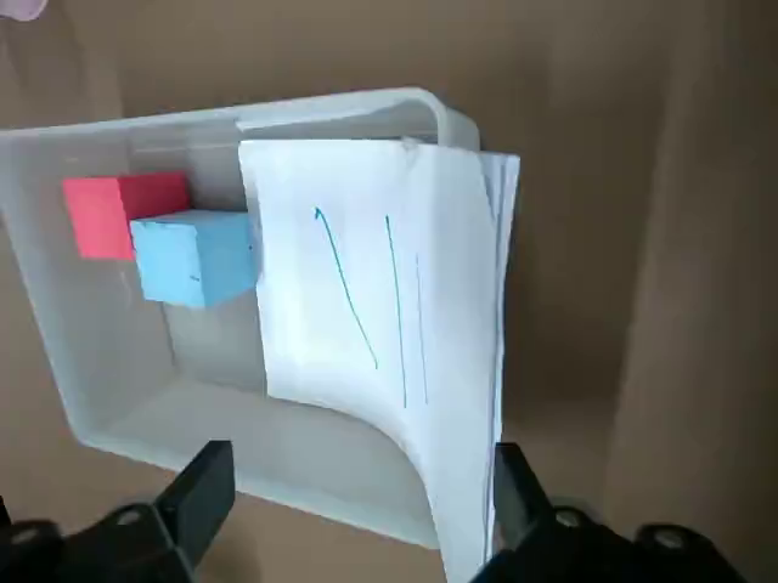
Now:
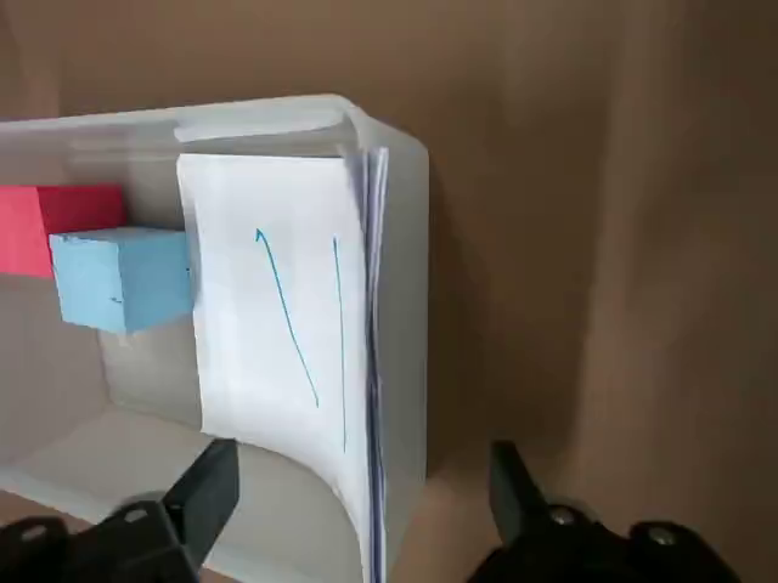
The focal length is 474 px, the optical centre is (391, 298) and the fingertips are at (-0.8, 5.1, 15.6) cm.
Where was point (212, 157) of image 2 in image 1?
[270, 142]
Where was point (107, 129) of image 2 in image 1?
[175, 125]
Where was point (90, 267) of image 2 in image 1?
[171, 249]
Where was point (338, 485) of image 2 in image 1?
[401, 438]
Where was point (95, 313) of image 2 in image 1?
[176, 291]
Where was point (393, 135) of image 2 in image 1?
[456, 119]
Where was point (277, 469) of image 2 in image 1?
[341, 425]
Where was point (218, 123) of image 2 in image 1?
[281, 114]
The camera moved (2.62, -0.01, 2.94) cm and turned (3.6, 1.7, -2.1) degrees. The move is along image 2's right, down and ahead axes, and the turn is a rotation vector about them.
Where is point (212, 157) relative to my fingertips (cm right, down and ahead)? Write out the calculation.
Match in image 1: (270, 142)
Lens distortion: small
Without the rotation = (270, 142) rotated by (-3.6, -1.7, 2.1) degrees = (263, 169)
Parallax in x = 263 − 212 = 51 px
Pixels from centre = 263 − 391 = -128 px
Depth = (focal length × move right − pixels from centre × move ahead) ÷ parallax = (474 × 2.62 − (-128) × 2.94) ÷ 51 = (1241.88 − (-376.32)) ÷ 51 = 1618.2 ÷ 51 = 31.7 cm
Right of the camera ≈ -12.1 cm
Down from the camera ≈ -9.6 cm
From the fingertips = (right, down, depth) − fingertips = (-12.1, -9.6, 31.7) − (-0.8, 5.1, 15.6) = (-11.3, -14.7, 16.1) cm
Between the fingers? no
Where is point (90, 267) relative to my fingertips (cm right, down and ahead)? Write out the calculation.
Match in image 1: (171, 249)
Lens distortion: small
Without the rotation = (171, 249) rotated by (-3.6, -1.7, 2.1) degrees = (156, 270)
Parallax in x = 156 − 90 = 66 px
Pixels from centre = 156 − 391 = -235 px
Depth = (focal length × move right − pixels from centre × move ahead) ÷ parallax = (474 × 2.62 − (-235) × 2.94) ÷ 66 = (1241.88 − (-690.9)) ÷ 66 = 1932.78 ÷ 66 = 29.3 cm
Right of the camera ≈ -18.9 cm
Down from the camera ≈ -1.9 cm
From the fingertips = (right, down, depth) − fingertips = (-18.9, -1.9, 29.3) − (-0.8, 5.1, 15.6) = (-18.1, -7.0, 13.7) cm
Between the fingers? no
